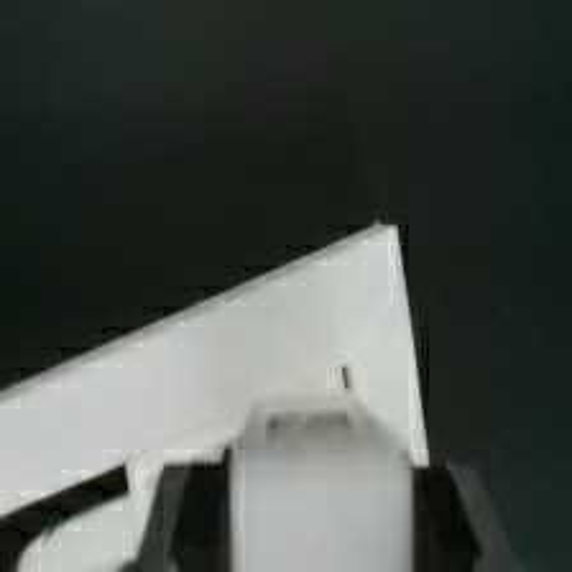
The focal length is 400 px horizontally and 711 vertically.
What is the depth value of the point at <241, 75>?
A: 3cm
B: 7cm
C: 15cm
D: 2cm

C: 15cm

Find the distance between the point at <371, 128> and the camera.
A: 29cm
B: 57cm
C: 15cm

C: 15cm

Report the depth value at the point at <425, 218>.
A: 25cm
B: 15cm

B: 15cm

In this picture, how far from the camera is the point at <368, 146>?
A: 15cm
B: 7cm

A: 15cm

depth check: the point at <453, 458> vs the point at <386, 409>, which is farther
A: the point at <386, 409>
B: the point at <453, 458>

B: the point at <453, 458>

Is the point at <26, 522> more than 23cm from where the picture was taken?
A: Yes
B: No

B: No

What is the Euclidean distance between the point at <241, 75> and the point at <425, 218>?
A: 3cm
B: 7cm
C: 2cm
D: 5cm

B: 7cm

